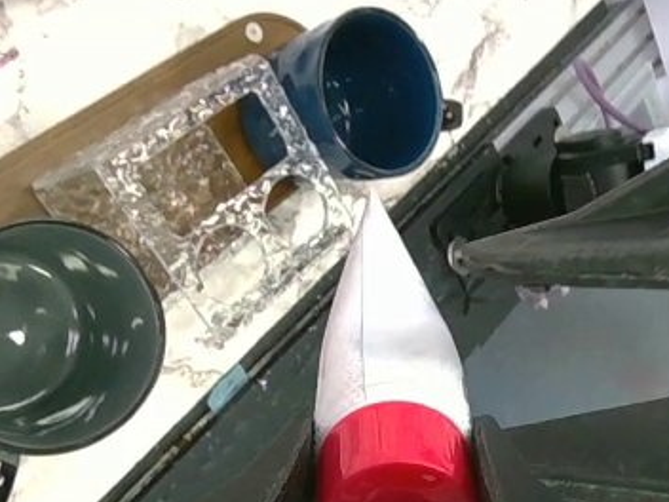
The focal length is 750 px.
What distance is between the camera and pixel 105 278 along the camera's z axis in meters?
0.338

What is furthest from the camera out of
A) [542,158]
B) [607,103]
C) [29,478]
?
[607,103]

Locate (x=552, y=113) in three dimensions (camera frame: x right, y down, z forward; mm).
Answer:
(201, -127, 684)

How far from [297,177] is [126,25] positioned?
0.466ft

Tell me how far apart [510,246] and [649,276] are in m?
0.026

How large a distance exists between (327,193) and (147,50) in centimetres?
14.5

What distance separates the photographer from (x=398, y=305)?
0.553 feet

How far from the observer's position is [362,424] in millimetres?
124

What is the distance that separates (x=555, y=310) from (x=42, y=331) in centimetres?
46.4

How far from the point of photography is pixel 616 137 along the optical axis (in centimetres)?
52.4

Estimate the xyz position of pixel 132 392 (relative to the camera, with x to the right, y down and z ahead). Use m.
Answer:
(-0.084, 0.060, 0.319)

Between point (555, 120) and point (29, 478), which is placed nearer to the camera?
point (29, 478)

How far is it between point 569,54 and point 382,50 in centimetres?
34.4

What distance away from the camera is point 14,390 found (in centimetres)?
36.3

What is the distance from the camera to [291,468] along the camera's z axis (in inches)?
4.40

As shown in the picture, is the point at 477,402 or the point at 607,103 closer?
the point at 477,402

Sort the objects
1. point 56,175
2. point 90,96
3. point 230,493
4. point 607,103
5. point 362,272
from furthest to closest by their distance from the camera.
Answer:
point 607,103 > point 90,96 > point 56,175 > point 362,272 > point 230,493

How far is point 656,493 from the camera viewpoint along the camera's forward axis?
0.134m

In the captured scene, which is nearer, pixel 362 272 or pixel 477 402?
pixel 362 272

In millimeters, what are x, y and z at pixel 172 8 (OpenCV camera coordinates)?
(-92, -139, 465)

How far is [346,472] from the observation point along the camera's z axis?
0.379 feet

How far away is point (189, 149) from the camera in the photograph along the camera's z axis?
0.433 meters

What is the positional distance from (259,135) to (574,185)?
24.1 cm
